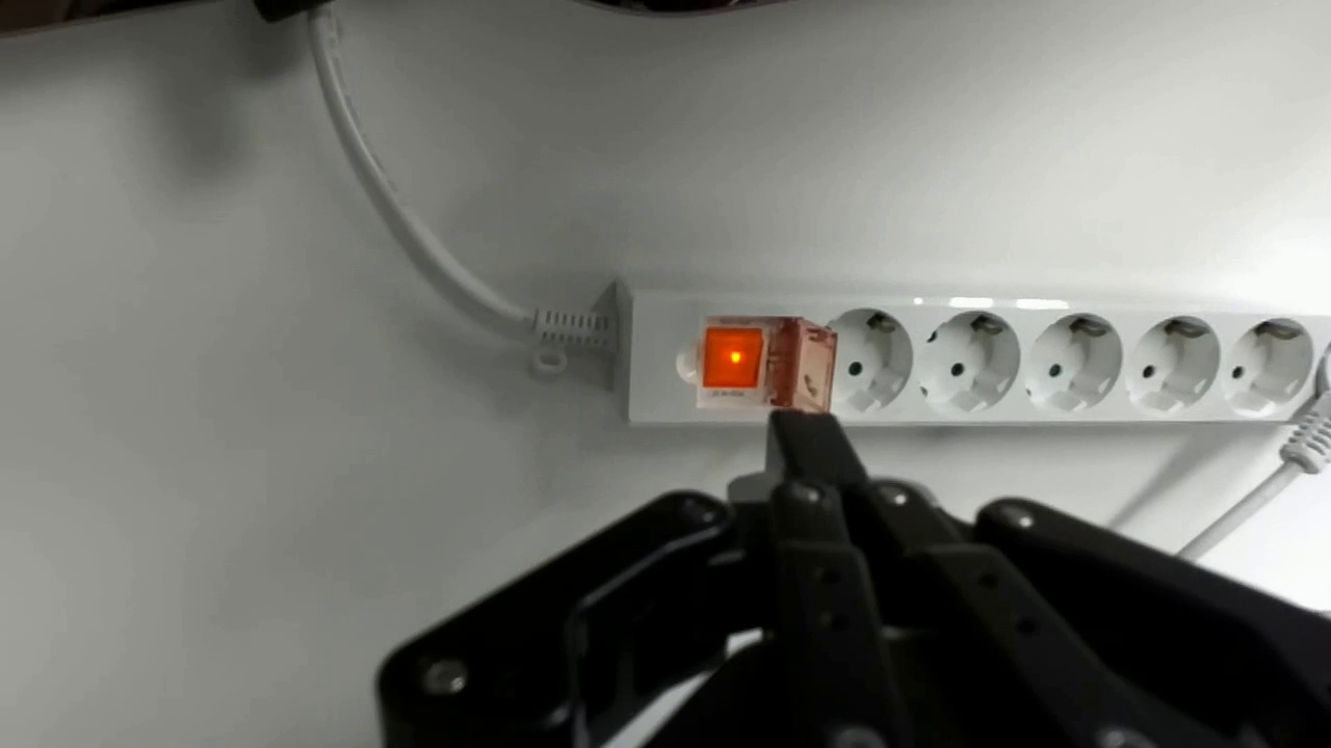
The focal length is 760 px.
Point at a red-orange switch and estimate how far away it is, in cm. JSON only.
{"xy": [732, 344], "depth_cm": 26.3}
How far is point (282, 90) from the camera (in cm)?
25.4
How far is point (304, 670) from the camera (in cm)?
31.0
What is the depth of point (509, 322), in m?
0.286
